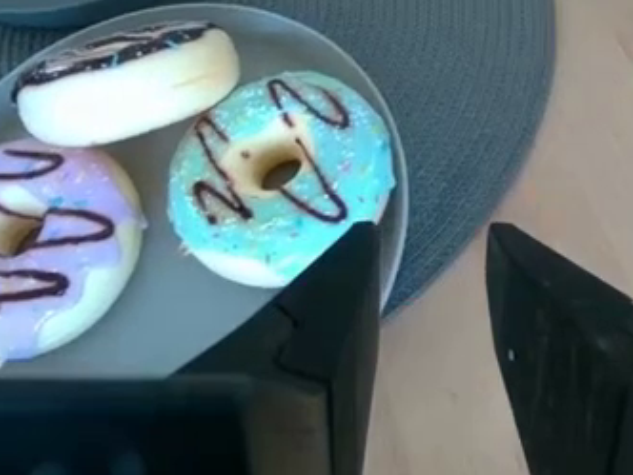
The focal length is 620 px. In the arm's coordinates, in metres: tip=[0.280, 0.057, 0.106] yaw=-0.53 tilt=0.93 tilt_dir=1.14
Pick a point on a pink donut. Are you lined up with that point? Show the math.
Pink donut: at (25, 241)
Going straight down, the gripper lands at: (463, 396)
Offset right in the image ≈ -0.155 m
Offset up in the image ≈ 0.052 m
Image right, in the arm's axes = (cos(yaw), sin(yaw)) = (cos(-0.53), sin(-0.53)) = (0.863, -0.506)
Image up, in the arm's axes = (-sin(yaw), cos(yaw)) = (0.506, 0.863)
Move = offset right · image right + offset up · image up = -0.155 · (0.863, -0.506) + 0.052 · (0.506, 0.863) = (-0.107, 0.123) m
Goal = tip + move = (0.280, 0.057) + (-0.107, 0.123) = (0.173, 0.180) m
Distance to move = √((-0.107)² + 0.123²) = 0.163 m
Lined up (within 0.02 m)? 0.163 ≥ 0.02, so no
